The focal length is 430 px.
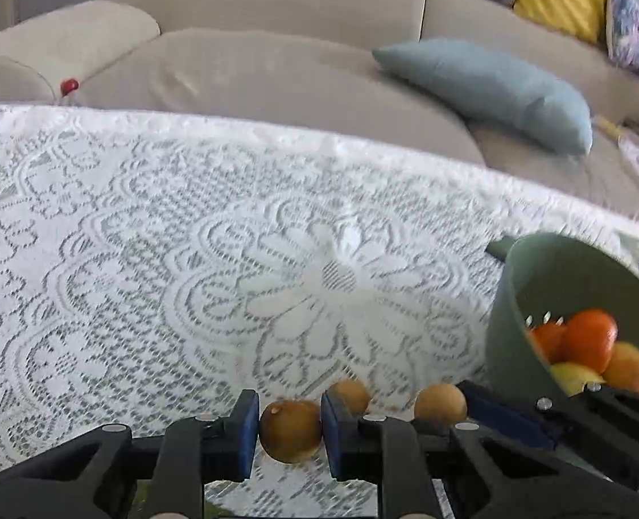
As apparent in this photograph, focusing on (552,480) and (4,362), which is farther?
(4,362)

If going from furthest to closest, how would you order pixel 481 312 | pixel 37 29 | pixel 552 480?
1. pixel 37 29
2. pixel 481 312
3. pixel 552 480

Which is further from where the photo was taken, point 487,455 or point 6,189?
point 6,189

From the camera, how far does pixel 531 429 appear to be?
0.155 meters

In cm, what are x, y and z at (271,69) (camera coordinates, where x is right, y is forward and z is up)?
(-8.2, 71.3, 34.6)

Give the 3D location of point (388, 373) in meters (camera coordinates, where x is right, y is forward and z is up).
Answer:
(0.047, 0.272, -0.074)

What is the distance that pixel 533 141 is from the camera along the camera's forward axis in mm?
724

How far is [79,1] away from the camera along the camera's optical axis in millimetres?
1122

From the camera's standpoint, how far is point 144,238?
32.7cm

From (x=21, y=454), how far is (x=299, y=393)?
172 millimetres

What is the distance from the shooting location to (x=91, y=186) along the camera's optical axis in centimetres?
37.1

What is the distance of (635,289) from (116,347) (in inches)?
16.00

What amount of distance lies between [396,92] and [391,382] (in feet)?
2.031

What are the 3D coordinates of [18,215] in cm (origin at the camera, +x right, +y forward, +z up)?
(-27.5, 32.0, 4.7)

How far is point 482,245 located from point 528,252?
13.0 centimetres

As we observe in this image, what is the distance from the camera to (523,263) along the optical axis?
28.7 centimetres

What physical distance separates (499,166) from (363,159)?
0.301 meters

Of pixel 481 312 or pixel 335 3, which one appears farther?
pixel 335 3

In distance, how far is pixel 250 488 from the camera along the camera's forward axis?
196 mm

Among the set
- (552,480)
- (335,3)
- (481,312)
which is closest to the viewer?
(552,480)

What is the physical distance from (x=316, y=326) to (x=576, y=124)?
0.669 metres

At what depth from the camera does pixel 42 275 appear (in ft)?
0.903

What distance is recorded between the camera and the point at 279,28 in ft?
3.511
